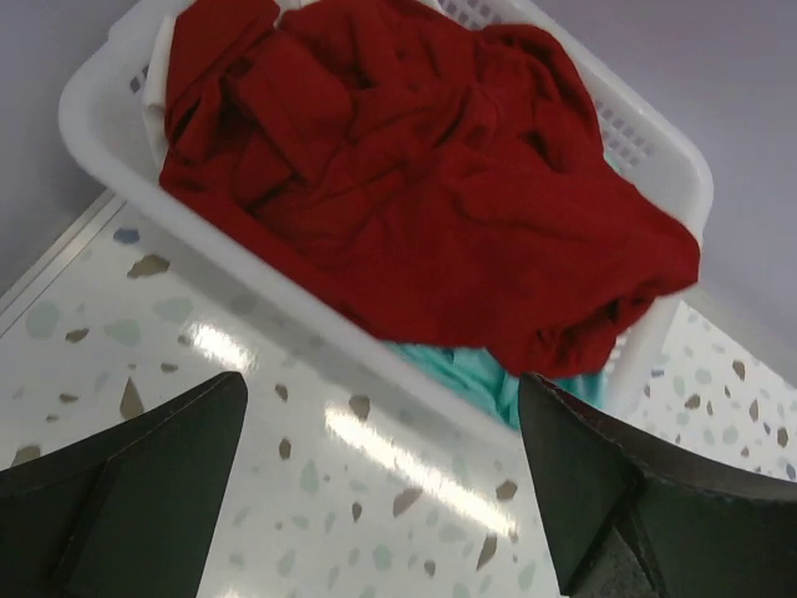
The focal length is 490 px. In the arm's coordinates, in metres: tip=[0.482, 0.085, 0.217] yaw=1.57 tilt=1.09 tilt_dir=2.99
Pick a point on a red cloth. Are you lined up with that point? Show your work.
Red cloth: pixel (405, 158)
Where the gripper would land, going straight down: (308, 400)
Error right in the picture ≈ 0.037 m
Error up in the picture ≈ 0.131 m
Picture right, in the arm's axes = (cos(yaw), sin(yaw)) = (cos(1.57), sin(1.57)) = (0.001, 1.000)
Picture up, in the arm's axes = (-sin(yaw), cos(yaw)) = (-1.000, 0.001)
Move = error right × picture right + error up × picture up = 0.037 × (0.001, 1.000) + 0.131 × (-1.000, 0.001) = (-0.131, 0.037) m
Goal = tip + move = (0.482, 0.085) + (-0.131, 0.037) = (0.351, 0.122) m
Distance to move = √((-0.131)² + 0.037²) = 0.136 m
Lined up (within 0.02 m)? 0.136 ≥ 0.02, so no
